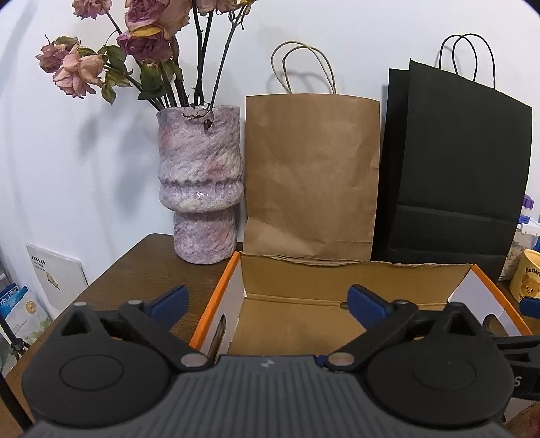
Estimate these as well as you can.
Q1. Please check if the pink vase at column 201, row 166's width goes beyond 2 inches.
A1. Yes

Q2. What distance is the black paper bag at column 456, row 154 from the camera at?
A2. The depth is 10.3 inches.

